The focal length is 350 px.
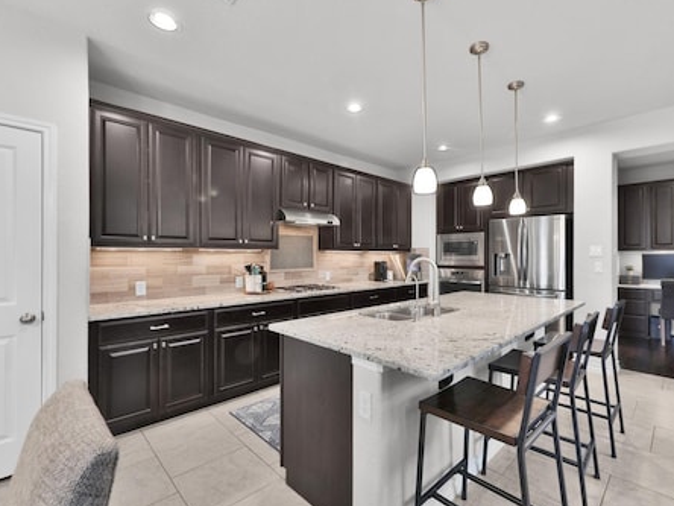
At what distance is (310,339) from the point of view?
163 cm

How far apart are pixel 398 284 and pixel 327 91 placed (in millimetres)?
2661

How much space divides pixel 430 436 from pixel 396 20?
2.35 m

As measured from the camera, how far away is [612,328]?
7.45ft

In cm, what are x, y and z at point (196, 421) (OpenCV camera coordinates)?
(-107, 130, 278)

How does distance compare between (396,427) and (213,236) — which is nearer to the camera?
(396,427)

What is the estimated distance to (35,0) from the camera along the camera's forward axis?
6.91 feet

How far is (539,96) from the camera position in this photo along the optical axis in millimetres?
3056

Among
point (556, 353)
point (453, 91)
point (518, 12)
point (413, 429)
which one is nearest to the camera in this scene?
point (556, 353)

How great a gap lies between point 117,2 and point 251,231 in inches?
76.7

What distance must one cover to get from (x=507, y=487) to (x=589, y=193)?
3.24m

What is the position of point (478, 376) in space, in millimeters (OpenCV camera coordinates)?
(901, 774, 2174)

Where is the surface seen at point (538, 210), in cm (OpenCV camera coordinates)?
(246, -52, 418)

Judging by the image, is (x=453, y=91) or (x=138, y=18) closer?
(x=138, y=18)

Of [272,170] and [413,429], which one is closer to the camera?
[413,429]

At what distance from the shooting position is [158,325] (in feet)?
8.96

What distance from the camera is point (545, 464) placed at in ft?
6.85

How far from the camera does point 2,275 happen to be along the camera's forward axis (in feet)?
6.99

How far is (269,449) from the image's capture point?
7.81 ft

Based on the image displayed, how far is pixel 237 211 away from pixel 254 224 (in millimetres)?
209

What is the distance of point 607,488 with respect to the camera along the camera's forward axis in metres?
1.85

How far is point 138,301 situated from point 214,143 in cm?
154

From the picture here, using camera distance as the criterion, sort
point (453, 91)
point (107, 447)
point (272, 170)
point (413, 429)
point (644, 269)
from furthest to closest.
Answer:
point (644, 269) > point (272, 170) > point (453, 91) > point (413, 429) > point (107, 447)
